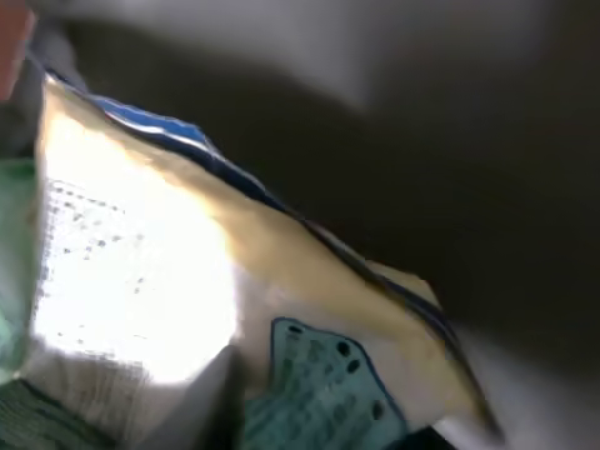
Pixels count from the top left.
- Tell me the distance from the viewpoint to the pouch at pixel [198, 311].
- 79 millimetres.
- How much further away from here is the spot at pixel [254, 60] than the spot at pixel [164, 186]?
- 21 millimetres.
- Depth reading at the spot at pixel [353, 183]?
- 98 millimetres.
